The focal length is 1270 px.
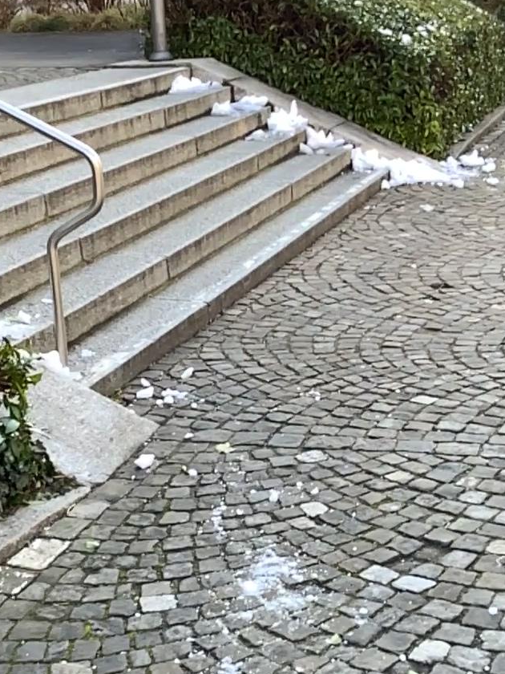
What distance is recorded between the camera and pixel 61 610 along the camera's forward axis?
3.45 m

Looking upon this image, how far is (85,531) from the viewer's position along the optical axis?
3.94m

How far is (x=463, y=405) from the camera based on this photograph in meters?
4.89

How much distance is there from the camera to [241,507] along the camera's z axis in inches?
161

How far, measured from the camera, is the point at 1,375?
4.09 meters

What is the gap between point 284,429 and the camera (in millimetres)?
4756

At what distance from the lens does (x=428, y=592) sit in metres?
3.44

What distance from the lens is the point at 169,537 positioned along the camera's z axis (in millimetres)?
3880
